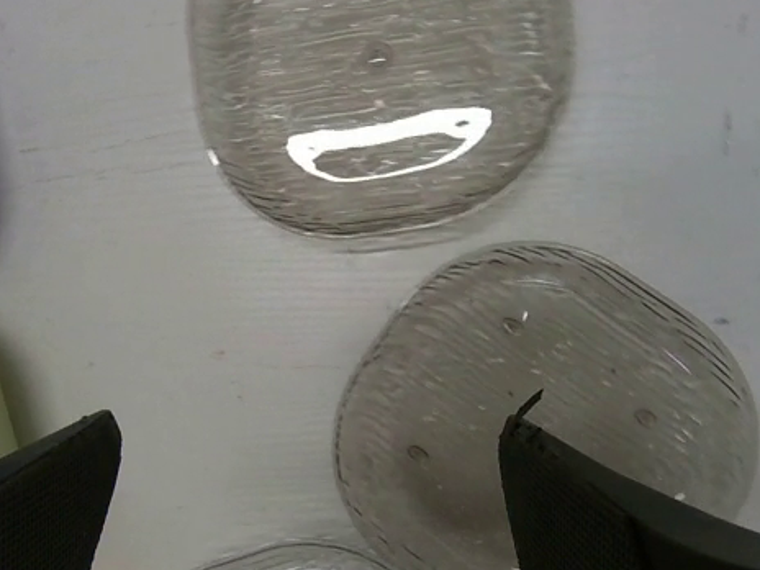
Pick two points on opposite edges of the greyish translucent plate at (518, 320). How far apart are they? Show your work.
Actual span ≈ 16.0 cm
Edges: (356, 525), (704, 326)
Span in pixels = sqrt((704 - 356)^2 + (525 - 326)^2) = 401 px
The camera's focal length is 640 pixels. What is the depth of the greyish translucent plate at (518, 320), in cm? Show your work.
Depth = focal length * actual span / span in pixels = 640 * 16.0 / 401 = 25.5 cm
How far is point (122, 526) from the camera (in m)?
0.306
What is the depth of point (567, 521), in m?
0.106
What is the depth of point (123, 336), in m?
0.295
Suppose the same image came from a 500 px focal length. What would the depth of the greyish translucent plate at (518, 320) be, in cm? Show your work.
Depth = focal length * actual span / span in pixels = 500 * 16.0 / 401 = 20.0 cm
